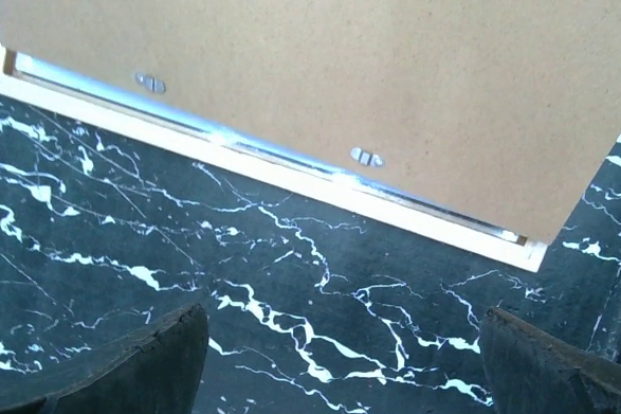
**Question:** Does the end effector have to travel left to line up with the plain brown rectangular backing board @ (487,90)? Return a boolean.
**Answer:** false

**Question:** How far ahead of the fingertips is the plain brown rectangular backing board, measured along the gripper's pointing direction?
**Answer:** 15.5 centimetres

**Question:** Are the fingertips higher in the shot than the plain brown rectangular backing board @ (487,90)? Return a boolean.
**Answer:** false

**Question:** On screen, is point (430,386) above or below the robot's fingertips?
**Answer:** below

